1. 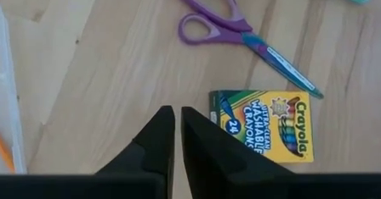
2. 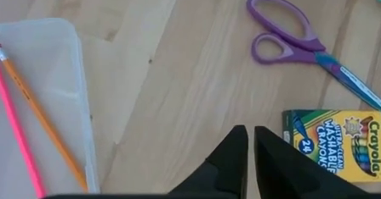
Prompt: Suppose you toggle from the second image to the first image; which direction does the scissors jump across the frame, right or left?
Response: left

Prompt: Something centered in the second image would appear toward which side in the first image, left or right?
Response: left

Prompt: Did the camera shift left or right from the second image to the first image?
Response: right

